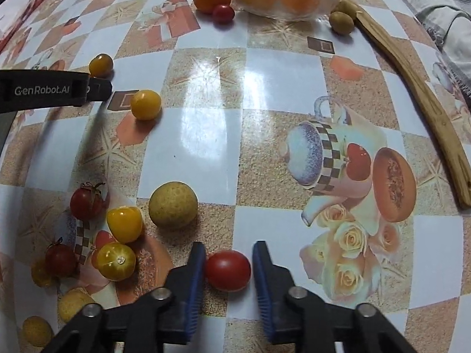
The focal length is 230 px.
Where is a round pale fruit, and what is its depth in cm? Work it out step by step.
Pixel: (173, 203)
Edge pixels: (148, 205), (197, 205)
Apparent size = 197 - 148 = 49 px
True size ~ 2.6 cm
Depth = focal length * true size / apparent size = 230 * 2.6 / 49 = 12.2 cm
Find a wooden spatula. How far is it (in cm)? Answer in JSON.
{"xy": [381, 40], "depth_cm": 15.4}
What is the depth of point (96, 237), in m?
0.136
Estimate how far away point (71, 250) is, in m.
0.127
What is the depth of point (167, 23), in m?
0.185
